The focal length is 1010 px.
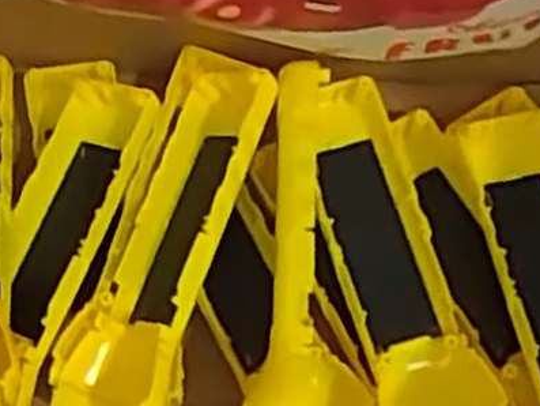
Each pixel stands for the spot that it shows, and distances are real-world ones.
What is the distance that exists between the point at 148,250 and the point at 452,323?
0.132m

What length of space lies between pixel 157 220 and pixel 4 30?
0.109 metres

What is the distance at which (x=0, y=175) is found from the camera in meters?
0.421

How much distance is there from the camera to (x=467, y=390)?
0.429 metres

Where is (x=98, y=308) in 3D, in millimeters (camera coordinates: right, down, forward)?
(-72, 44, 417)

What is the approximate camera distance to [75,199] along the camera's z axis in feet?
1.455

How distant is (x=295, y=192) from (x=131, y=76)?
117mm

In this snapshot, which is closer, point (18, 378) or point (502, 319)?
point (18, 378)

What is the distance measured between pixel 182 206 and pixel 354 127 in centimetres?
8.7

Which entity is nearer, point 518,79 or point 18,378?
point 18,378

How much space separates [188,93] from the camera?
1.495 feet

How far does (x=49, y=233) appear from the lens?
436 millimetres

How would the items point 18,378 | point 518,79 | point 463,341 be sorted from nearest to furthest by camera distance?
point 18,378
point 463,341
point 518,79

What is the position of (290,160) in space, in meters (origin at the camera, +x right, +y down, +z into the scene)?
(0.008, -0.018, 0.423)

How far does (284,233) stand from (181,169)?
0.066 meters

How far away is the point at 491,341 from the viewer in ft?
1.488

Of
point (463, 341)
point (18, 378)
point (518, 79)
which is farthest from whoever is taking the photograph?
point (518, 79)

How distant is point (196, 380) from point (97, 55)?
0.156m

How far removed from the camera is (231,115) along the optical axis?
46.3 cm

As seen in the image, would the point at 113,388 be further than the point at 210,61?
No

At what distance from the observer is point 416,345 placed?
0.436m

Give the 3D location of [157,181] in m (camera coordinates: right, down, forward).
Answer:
(-0.050, -0.009, 0.442)

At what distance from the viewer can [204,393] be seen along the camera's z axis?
437 millimetres
